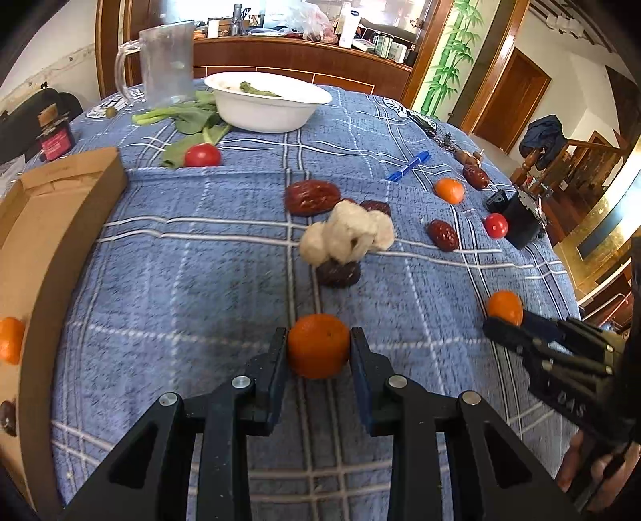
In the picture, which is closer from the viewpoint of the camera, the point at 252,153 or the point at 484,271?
the point at 484,271

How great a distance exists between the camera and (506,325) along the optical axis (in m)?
0.131

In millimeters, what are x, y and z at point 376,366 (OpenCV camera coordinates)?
(22, 37, 88)

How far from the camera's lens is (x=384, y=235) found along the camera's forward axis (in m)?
0.160

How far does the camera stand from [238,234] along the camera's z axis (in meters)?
0.160

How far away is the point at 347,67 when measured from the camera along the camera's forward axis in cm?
59.2

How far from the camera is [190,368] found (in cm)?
10.8

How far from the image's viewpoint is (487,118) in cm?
298.1

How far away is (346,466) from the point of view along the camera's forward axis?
0.314ft

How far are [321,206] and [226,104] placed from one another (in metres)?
0.162

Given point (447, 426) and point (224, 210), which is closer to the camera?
point (447, 426)

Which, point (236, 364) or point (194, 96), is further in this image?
point (194, 96)

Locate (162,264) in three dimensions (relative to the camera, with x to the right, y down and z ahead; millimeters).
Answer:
(-101, -4, 136)

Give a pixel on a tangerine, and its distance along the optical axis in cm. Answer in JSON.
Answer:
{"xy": [318, 351], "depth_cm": 10.3}

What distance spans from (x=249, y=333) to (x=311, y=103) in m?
0.222

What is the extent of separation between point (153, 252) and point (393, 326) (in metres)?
0.165

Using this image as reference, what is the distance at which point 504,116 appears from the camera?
2783mm

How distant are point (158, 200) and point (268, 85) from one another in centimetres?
22.6
